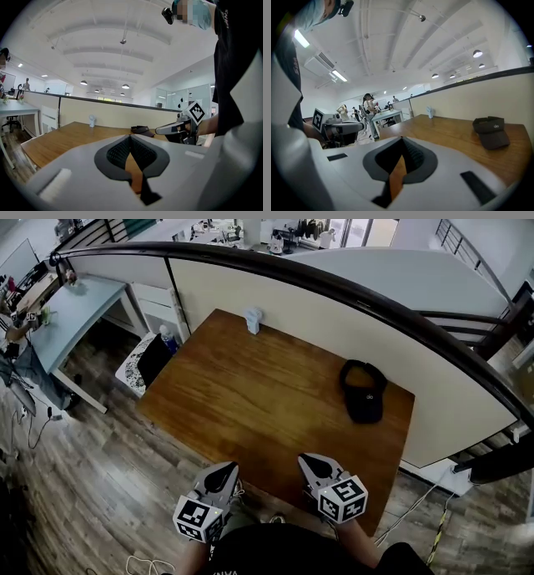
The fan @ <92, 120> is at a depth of 2 feet.
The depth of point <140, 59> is 10 feet.
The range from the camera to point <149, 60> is 10 feet.
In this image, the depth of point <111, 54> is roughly 9 feet.
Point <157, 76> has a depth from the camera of 9 feet.
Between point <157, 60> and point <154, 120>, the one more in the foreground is point <154, 120>.
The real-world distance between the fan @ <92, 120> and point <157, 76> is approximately 10 feet.
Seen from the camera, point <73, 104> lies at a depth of 2 feet.
